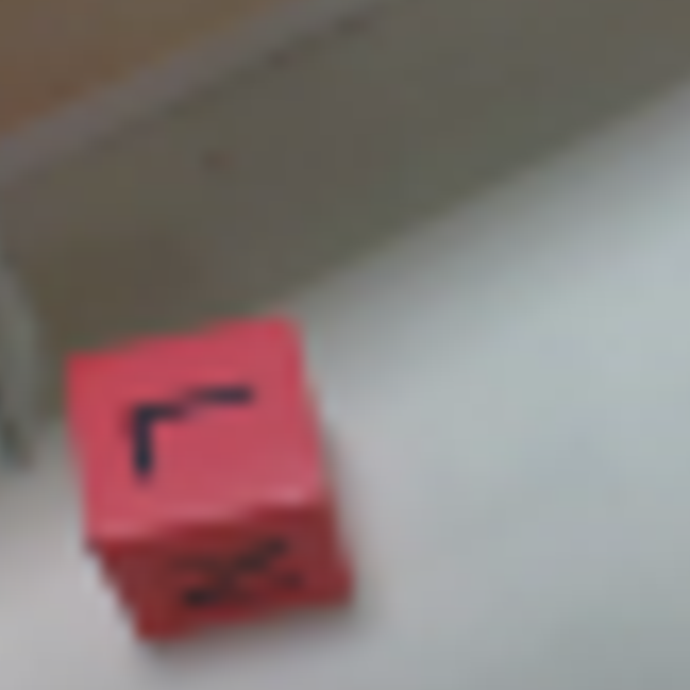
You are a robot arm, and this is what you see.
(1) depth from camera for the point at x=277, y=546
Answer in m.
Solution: I'd say 0.262 metres.
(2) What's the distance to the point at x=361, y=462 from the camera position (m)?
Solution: Roughly 0.292 metres.
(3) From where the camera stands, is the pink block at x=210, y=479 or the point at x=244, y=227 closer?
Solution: I'd say the pink block at x=210, y=479.
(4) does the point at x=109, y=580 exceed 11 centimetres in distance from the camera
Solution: Yes
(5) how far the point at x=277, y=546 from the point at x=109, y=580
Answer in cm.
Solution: ~2.5 centimetres
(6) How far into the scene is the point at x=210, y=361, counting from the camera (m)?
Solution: The depth is 0.265 metres.
